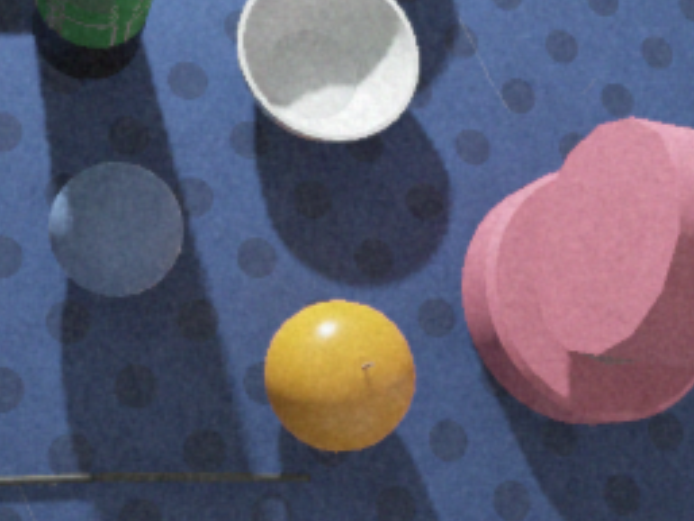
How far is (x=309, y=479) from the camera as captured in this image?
0.49 meters

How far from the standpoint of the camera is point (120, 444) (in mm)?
461

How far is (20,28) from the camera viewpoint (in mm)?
494

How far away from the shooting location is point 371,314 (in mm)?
462

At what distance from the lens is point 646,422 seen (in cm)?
57.0

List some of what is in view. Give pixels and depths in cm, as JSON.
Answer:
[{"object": "ball", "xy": [114, 228], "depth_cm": 42.0}, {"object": "bowl", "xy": [328, 52], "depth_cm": 55.1}]

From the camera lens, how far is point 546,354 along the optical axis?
517mm
